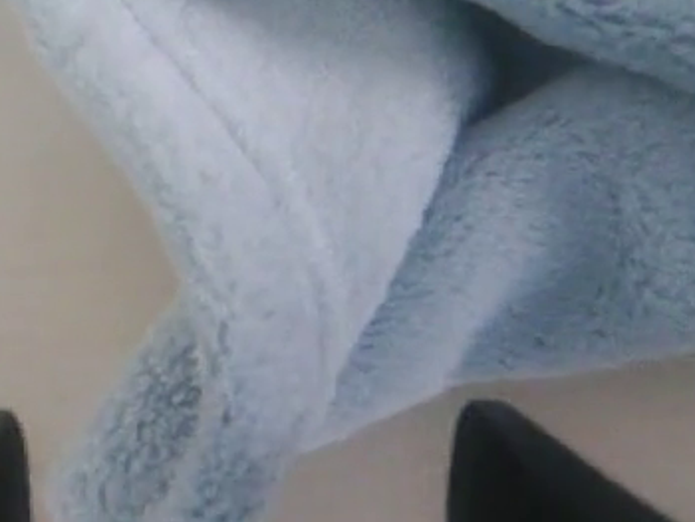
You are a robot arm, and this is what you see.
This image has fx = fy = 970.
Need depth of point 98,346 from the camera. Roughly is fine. 20 cm.
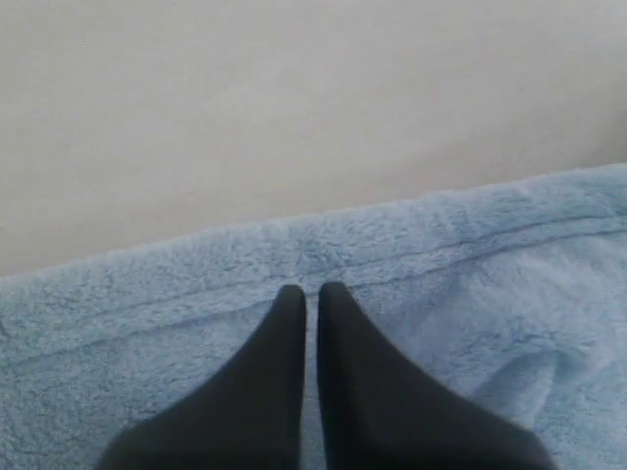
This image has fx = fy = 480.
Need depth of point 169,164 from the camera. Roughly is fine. 16 cm.
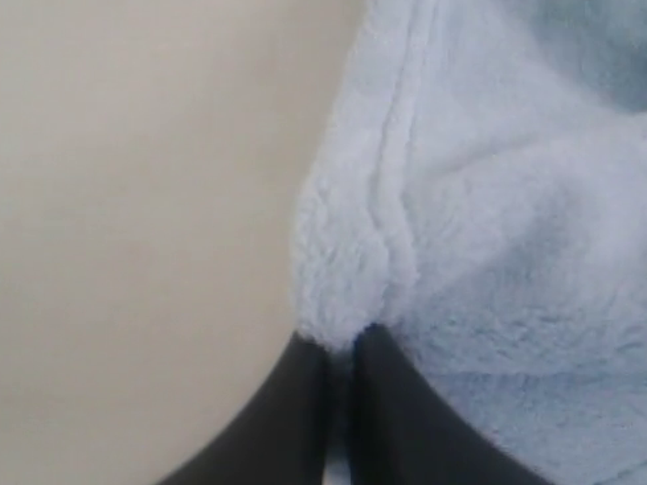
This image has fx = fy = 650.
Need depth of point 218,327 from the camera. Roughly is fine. 28 cm.
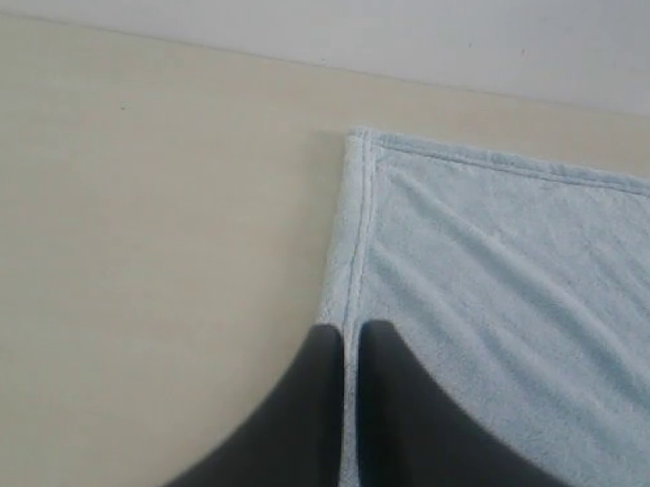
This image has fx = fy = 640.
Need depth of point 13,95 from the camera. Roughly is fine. 54 cm.
